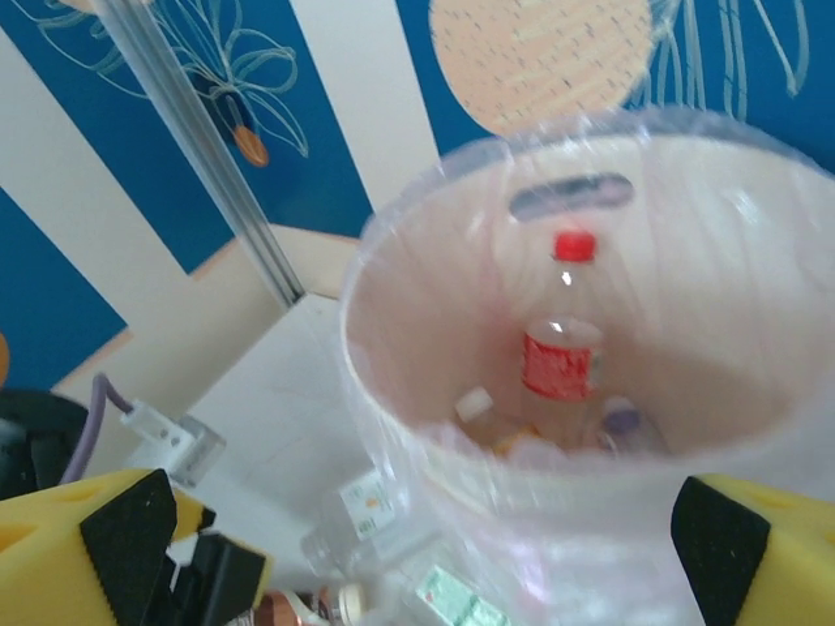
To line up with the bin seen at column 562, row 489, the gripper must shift right.
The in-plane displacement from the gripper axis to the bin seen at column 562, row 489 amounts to 2.0 in right and 2.5 in down.
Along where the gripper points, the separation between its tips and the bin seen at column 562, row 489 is 2.5 in.
